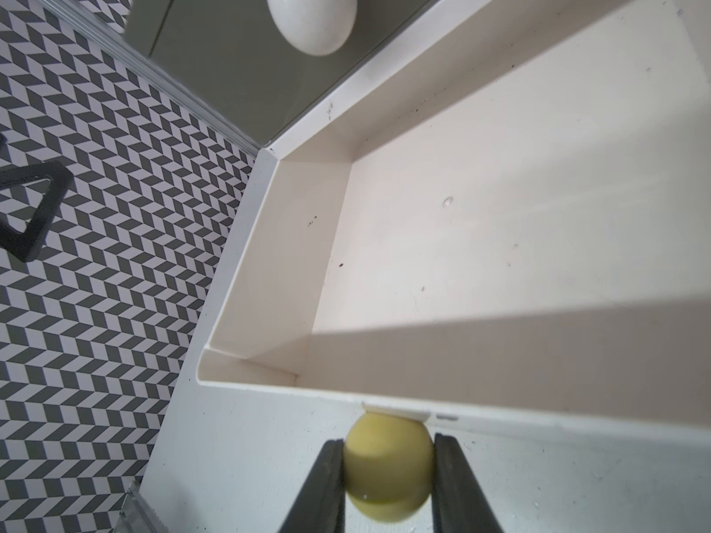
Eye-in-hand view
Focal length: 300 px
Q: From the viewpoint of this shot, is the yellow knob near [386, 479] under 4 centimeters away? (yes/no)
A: No.
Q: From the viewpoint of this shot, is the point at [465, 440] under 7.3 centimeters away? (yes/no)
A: No.
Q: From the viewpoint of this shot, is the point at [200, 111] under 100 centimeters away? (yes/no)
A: Yes.
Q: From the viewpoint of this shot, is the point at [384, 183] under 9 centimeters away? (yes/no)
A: No.
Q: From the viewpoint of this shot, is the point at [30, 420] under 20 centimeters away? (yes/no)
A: No.
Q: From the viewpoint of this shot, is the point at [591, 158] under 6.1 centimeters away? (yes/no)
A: No.
